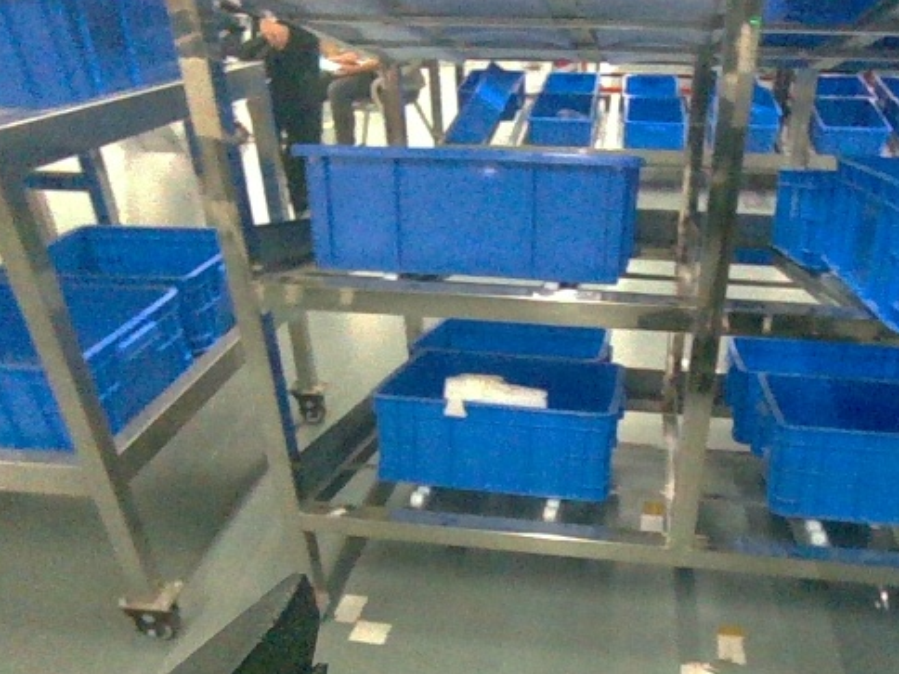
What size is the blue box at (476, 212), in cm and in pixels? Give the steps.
Physical size ≈ 45.5 cm
Opposite edges: (310, 205), (635, 220)
Apparent size = √((635 − 310)² + (220 − 205)²) = 325 px
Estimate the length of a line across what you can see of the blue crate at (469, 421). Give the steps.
Physical size ≈ 40.5 cm
Opposite edges: (378, 415), (615, 433)
Apparent size = √((615 − 378)² + (433 − 415)²) = 238 px
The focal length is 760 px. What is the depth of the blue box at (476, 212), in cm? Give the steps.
Depth = focal length × physical size / apparent size = 760 × 45.5 / 325 = 106.4 cm
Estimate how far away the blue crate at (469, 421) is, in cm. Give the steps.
Depth = focal length × physical size / apparent size = 760 × 40.5 / 238 = 129.3 cm
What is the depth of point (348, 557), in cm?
155.8
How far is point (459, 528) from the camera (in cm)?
123.3
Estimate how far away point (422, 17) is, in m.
1.11
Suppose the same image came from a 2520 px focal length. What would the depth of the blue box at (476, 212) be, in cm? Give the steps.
Depth = focal length × physical size / apparent size = 2520 × 45.5 / 325 = 352.8 cm
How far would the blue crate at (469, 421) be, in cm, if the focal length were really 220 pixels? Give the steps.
Depth = focal length × physical size / apparent size = 220 × 40.5 / 238 = 37.4 cm
